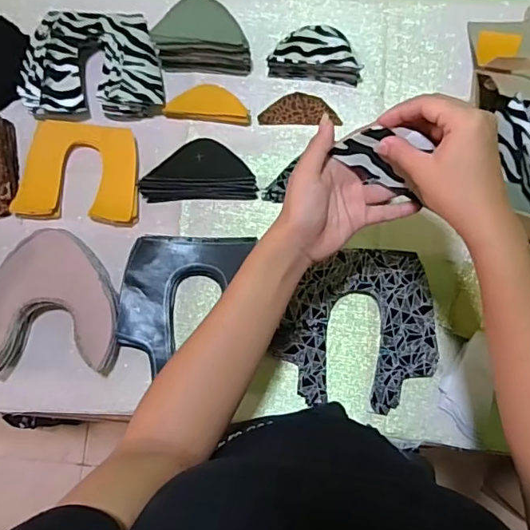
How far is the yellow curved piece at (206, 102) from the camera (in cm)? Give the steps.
Edge pixels: (164, 107), (250, 116)
Real size ≈ 11.4 cm
Size in the image = √((250 - 164)² + (116 - 107)²) = 86 px
Focal length ≈ 490 px
Distance from the camera = focal length · real size / size in the image = 490 · 11.4 / 86 = 65.0 cm
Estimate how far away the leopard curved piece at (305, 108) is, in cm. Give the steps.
Edge pixels: (257, 116), (339, 117)
Real size ≈ 10.9 cm
Size in the image = √((339 - 257)² + (117 - 116)²) = 82 px
Distance from the camera = focal length · real size / size in the image = 490 · 10.9 / 82 = 65.1 cm
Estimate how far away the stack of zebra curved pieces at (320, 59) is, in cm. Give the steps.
Edge pixels: (267, 58), (361, 69)
Real size ≈ 12.3 cm
Size in the image = √((361 - 267)² + (69 - 58)²) = 95 px
Distance from the camera = focal length · real size / size in the image = 490 · 12.3 / 95 = 63.4 cm
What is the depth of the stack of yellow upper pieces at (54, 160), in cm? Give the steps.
Edge pixels: (10, 204), (137, 204)
Real size ≈ 16.3 cm
Size in the image = 137 - 10 = 127 px
Distance from the camera = focal length · real size / size in the image = 490 · 16.3 / 127 = 62.9 cm
